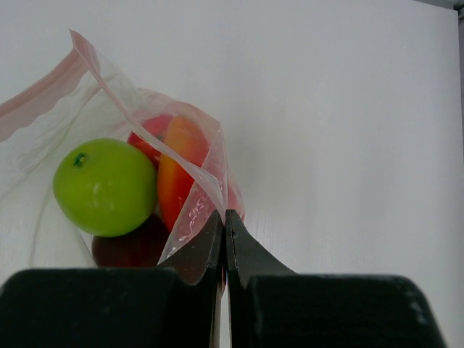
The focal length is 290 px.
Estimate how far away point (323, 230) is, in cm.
43.8
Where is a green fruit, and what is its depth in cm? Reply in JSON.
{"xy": [105, 180], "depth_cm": 21.4}
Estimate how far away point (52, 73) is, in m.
0.389
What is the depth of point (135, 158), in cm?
23.5
